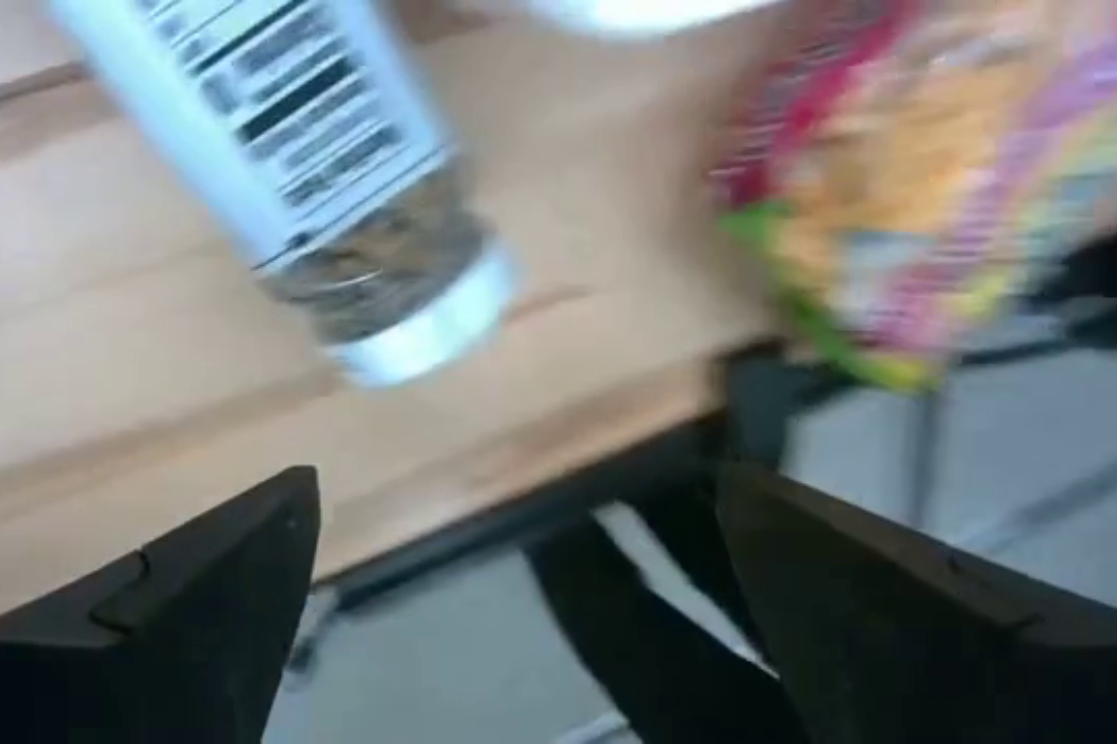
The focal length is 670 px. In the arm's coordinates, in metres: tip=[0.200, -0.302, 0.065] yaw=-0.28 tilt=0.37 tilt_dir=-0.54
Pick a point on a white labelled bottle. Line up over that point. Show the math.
White labelled bottle: pixel (300, 168)
Where the gripper would land: (406, 335)
Offset right in the image ≈ -0.028 m
Offset up in the image ≈ 0.049 m
Image right, in the arm's axes = (cos(yaw), sin(yaw)) = (cos(-0.28), sin(-0.28)) = (0.961, -0.276)
Image up, in the arm's axes = (-sin(yaw), cos(yaw)) = (0.276, 0.961)
Move = offset right * image right + offset up * image up = -0.028 * (0.961, -0.276) + 0.049 * (0.276, 0.961) = (-0.013, 0.055) m
Goal = tip + move = (0.200, -0.302) + (-0.013, 0.055) = (0.187, -0.247) m
Length of the move = sqrt((-0.013)^2 + 0.055^2) = 0.057 m
Already lined up (within 0.02 m)? 0.057 >= 0.02, so no
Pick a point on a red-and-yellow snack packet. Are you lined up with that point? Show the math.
Red-and-yellow snack packet: pixel (923, 187)
Where the gripper would land: (406, 335)
Offset right in the image ≈ 0.112 m
Offset up in the image ≈ 0.038 m
Image right, in the arm's axes = (cos(yaw), sin(yaw)) = (cos(-0.28), sin(-0.28)) = (0.961, -0.276)
Image up, in the arm's axes = (-sin(yaw), cos(yaw)) = (0.276, 0.961)
Move = offset right * image right + offset up * image up = 0.112 * (0.961, -0.276) + 0.038 * (0.276, 0.961) = (0.118, 0.006) m
Goal = tip + move = (0.200, -0.302) + (0.118, 0.006) = (0.318, -0.296) m
Length of the move = sqrt(0.118^2 + 0.006^2) = 0.118 m
Lined up (within 0.02 m)? 0.118 >= 0.02, so no
